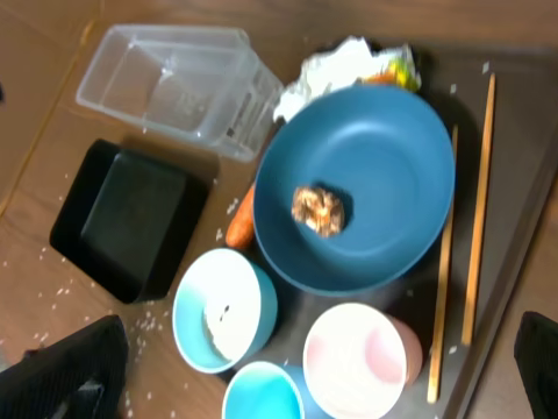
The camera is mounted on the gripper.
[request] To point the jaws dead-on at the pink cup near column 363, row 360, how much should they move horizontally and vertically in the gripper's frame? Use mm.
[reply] Right: 26mm and down: 130mm.
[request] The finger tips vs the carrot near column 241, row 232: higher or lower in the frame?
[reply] Lower.
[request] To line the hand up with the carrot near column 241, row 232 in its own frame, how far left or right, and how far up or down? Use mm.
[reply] Left: 94mm and down: 128mm.
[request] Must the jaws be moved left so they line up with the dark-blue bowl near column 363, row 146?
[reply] Nope.
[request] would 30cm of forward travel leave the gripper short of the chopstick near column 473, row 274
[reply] Nope.
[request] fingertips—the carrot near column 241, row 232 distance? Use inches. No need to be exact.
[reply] About 13in.
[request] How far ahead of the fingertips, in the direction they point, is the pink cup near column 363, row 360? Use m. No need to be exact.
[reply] About 0.12m.
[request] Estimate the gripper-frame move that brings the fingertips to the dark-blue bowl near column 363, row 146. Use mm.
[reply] Right: 38mm, down: 35mm and forward: 315mm.
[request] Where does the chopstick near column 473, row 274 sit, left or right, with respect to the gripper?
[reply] Right.
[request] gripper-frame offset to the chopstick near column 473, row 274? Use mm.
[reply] Right: 122mm, down: 108mm and forward: 189mm.
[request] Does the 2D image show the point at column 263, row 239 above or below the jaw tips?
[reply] Above.
